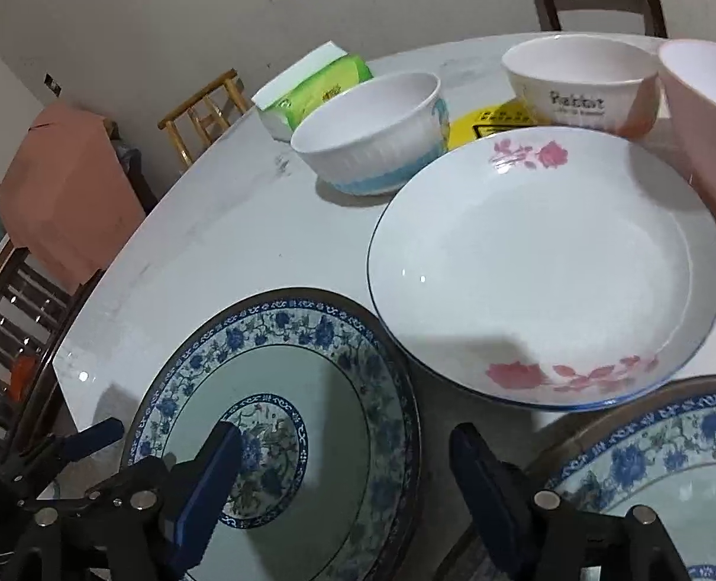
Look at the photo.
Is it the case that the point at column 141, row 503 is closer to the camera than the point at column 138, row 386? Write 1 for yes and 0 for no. 1
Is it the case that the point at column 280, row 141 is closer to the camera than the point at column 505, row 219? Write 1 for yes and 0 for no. 0
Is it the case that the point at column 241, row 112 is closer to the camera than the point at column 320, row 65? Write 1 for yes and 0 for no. 0
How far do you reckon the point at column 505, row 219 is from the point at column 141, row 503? About 18.3 centimeters.
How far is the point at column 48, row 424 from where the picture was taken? About 150.8 centimeters.
